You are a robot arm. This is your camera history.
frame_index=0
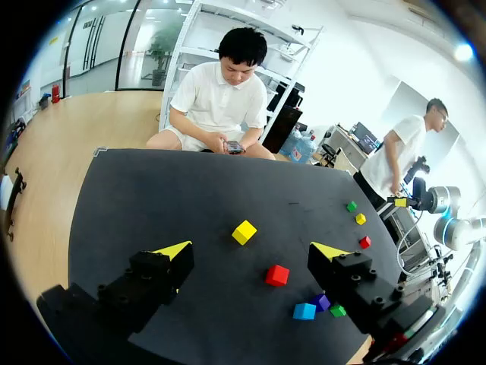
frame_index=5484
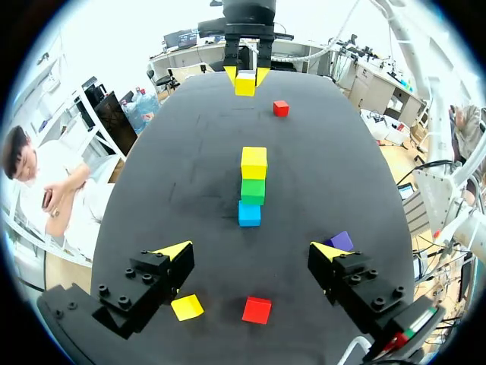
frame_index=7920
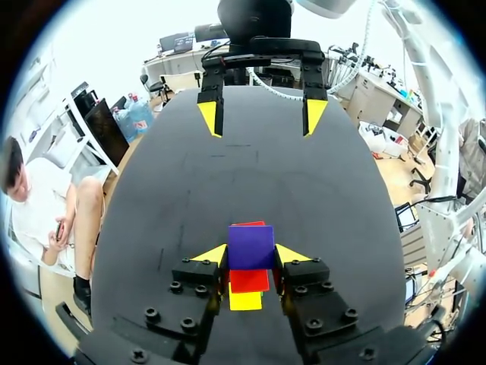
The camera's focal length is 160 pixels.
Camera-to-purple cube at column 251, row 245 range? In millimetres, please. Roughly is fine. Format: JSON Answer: {"answer_mm": 102}
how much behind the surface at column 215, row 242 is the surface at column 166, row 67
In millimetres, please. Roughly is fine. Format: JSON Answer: {"answer_mm": 1799}
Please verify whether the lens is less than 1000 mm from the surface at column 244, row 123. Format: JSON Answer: {"answer": true}
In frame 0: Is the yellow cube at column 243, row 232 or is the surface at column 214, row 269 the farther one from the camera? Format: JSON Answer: {"answer": "yellow cube at column 243, row 232"}
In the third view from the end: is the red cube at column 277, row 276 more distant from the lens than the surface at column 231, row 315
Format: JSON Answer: {"answer": true}
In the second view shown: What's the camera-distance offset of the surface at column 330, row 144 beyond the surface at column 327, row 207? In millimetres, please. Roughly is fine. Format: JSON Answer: {"answer_mm": 78}
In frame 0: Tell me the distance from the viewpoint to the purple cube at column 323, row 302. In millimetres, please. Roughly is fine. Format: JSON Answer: {"answer_mm": 230}
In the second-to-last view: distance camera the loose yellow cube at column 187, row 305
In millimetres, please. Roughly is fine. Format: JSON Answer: {"answer_mm": 151}
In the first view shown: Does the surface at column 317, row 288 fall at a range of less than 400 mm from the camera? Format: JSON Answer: {"answer": true}
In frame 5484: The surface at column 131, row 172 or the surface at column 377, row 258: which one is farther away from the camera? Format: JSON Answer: {"answer": "surface at column 131, row 172"}
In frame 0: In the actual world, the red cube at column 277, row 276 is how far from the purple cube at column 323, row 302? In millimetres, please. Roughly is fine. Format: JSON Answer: {"answer_mm": 121}
